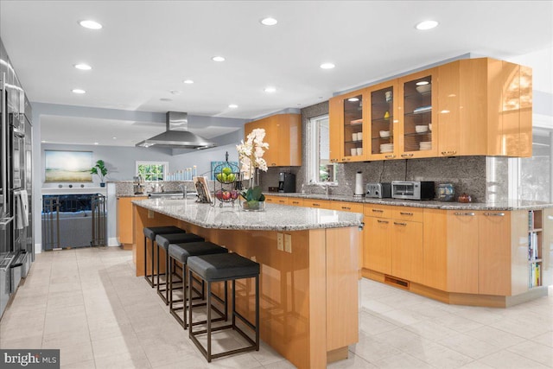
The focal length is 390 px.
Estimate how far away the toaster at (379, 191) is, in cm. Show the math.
Opposite edges: (365, 190), (391, 190)
True span ≈ 32.6 cm
Span in the image = 391 - 365 = 26 px
Depth = focal length × true span / span in the image = 390 × 32.6 / 26 = 489.0 cm
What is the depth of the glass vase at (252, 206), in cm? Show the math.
Opposite edges: (242, 206), (264, 206)
True span ≈ 18.4 cm
Span in the image = 264 - 242 = 22 px
Depth = focal length × true span / span in the image = 390 × 18.4 / 22 = 326.2 cm
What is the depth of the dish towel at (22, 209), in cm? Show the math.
Opposite edges: (21, 189), (23, 228)
True span ≈ 35.1 cm
Span in the image = √((23 - 21)² + (228 - 189)²) = 39 px
Depth = focal length × true span / span in the image = 390 × 35.1 / 39 = 351.0 cm
